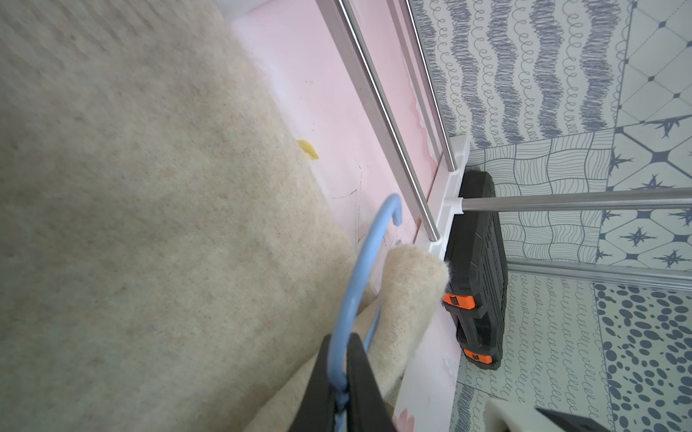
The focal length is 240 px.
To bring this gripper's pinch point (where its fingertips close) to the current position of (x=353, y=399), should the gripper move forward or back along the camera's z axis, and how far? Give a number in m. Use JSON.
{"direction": "back", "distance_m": 0.030}

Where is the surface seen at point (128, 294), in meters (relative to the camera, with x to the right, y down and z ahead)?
(-0.093, 0.034, 0.105)

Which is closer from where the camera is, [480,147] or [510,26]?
[510,26]

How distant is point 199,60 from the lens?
4.90 inches

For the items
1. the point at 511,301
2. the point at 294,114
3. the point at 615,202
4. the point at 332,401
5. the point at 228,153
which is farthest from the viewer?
the point at 511,301

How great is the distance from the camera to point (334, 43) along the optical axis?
25.3 cm

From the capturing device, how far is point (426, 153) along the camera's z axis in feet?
1.473

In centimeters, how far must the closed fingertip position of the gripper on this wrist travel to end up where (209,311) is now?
7.5

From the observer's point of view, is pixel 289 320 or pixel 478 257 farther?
pixel 478 257

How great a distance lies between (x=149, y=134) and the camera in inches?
4.23

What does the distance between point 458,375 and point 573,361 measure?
0.245 metres

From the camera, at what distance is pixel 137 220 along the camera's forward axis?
0.352 feet

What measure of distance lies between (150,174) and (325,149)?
0.155 metres

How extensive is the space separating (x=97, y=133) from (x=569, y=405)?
80.4 centimetres

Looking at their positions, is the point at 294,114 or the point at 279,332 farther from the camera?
the point at 294,114

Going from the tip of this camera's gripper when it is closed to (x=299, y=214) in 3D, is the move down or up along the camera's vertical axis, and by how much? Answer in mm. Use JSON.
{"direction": "up", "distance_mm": 48}

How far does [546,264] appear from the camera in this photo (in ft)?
2.206

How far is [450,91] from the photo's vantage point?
0.481m

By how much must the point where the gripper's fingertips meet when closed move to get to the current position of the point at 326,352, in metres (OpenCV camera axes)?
(-0.005, -0.005, -0.013)

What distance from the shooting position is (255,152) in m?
0.150

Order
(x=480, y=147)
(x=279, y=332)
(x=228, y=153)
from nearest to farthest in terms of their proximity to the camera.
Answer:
(x=228, y=153)
(x=279, y=332)
(x=480, y=147)

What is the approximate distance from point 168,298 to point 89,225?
1.65 inches

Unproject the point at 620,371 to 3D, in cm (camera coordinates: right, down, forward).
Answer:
(57.1, 30.8, 49.5)

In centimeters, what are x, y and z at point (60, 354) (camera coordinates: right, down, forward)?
(-10.8, 5.2, 9.3)

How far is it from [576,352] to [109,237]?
2.697 ft

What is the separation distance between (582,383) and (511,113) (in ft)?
1.804

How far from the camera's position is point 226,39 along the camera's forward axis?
13.6cm
